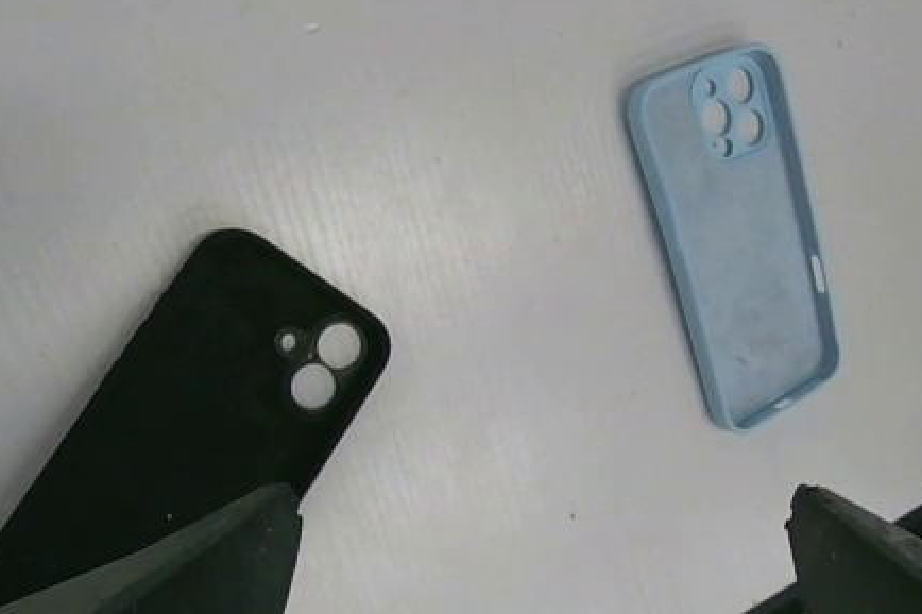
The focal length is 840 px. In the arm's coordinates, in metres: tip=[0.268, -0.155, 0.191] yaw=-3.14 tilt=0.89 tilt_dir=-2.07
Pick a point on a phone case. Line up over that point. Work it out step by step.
Phone case: pixel (712, 139)
Going straight down, the gripper lands at: (299, 397)
Offset right in the picture ≈ 0.185 m
Offset up in the picture ≈ 0.105 m
Picture right, in the arm's axes = (cos(yaw), sin(yaw)) = (cos(-3.14), sin(-3.14)) = (-1.000, -0.002)
Picture up, in the arm's axes = (-sin(yaw), cos(yaw)) = (0.002, -1.000)
Move = offset right * picture right + offset up * picture up = 0.185 * (-1.000, -0.002) + 0.105 * (0.002, -1.000) = (-0.185, -0.105) m
Goal = tip + move = (0.268, -0.155) + (-0.185, -0.105) = (0.083, -0.260) m
Distance to move = sqrt((-0.185)^2 + (-0.105)^2) = 0.213 m
Lined up before the move (within 0.02 m)? 0.213 >= 0.02, so no
